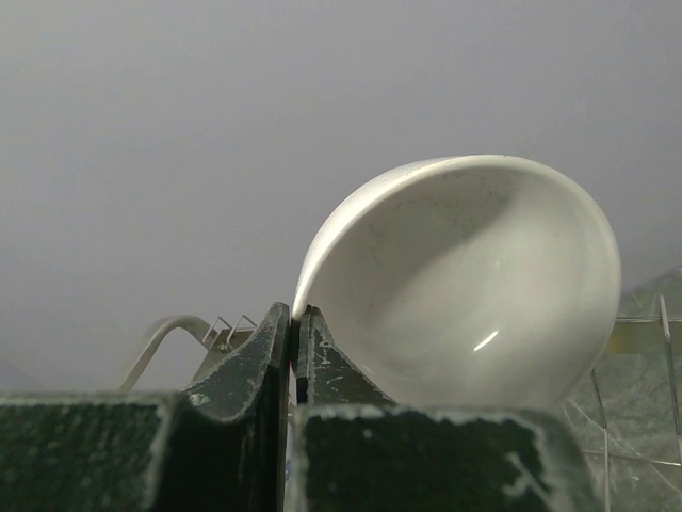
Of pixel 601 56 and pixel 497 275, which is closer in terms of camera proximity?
pixel 497 275

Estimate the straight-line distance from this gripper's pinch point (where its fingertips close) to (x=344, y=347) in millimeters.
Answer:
26

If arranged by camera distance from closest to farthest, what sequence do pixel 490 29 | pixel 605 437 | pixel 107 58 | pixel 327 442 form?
1. pixel 327 442
2. pixel 107 58
3. pixel 490 29
4. pixel 605 437

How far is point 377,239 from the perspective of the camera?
16.2 centimetres

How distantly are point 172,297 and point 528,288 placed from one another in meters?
0.467

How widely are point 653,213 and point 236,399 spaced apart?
0.680 m

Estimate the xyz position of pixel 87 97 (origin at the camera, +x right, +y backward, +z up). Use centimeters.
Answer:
(-23.8, -41.9, 14.9)

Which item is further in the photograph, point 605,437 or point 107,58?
point 605,437

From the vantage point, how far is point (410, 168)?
0.132 metres

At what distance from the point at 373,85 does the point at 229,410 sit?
17.37 inches

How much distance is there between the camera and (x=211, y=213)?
50.0 centimetres

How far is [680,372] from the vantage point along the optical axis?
1.820ft

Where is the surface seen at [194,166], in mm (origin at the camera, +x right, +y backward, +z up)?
(-152, -470, 92)

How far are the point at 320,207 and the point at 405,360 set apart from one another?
35.6 cm

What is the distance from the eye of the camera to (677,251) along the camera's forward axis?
64.5cm

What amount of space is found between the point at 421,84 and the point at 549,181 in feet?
1.205

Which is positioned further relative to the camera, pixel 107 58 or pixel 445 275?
pixel 107 58

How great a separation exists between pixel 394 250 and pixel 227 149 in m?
0.347

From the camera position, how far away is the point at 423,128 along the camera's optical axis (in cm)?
49.3

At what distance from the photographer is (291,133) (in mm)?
471

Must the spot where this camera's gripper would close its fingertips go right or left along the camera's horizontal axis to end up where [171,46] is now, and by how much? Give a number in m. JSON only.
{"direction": "left", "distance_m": 0.142}

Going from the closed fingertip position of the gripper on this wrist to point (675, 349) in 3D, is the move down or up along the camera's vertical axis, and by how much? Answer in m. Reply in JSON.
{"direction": "down", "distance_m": 0.026}

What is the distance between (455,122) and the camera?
496 millimetres

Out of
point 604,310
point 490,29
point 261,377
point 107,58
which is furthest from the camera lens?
point 490,29

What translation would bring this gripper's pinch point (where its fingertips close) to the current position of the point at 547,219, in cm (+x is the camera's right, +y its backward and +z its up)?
(8.1, -0.4, 3.0)

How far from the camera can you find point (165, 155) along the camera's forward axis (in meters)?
0.459

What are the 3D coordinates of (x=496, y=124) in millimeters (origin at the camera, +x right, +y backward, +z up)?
(167, -505, 142)
